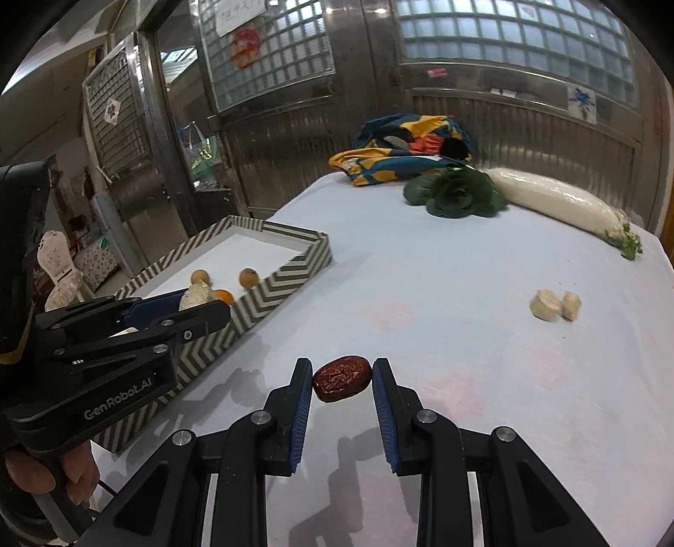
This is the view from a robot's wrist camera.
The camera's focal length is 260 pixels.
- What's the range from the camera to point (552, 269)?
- around 24.6 cm
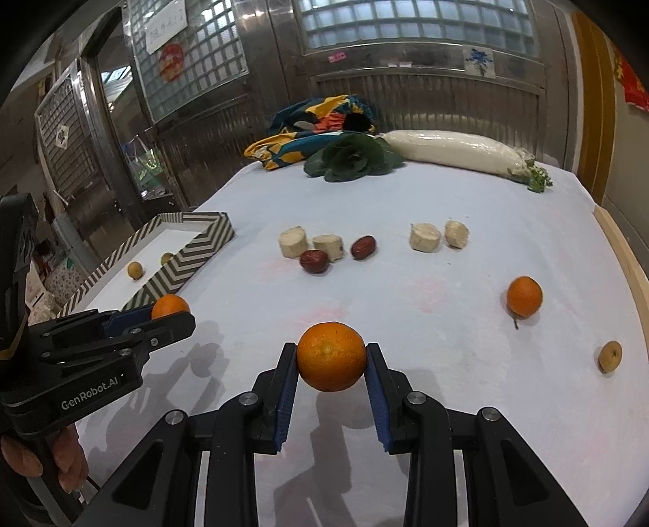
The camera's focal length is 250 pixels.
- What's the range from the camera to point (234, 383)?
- around 16.7 cm
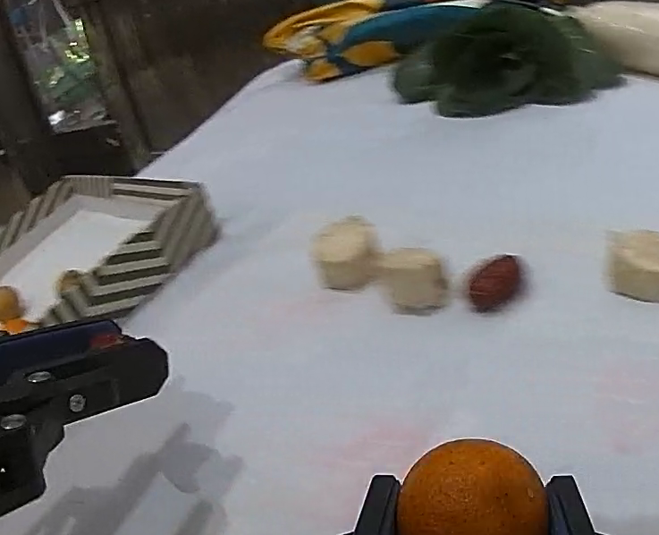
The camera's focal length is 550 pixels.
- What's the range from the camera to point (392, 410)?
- around 19.4 cm
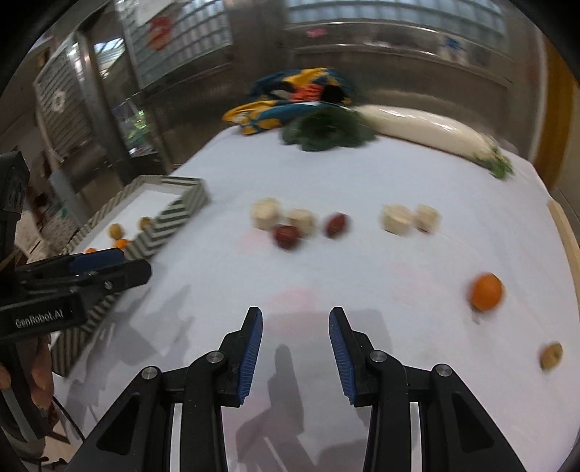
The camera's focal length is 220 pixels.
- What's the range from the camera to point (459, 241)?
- around 18.6 cm
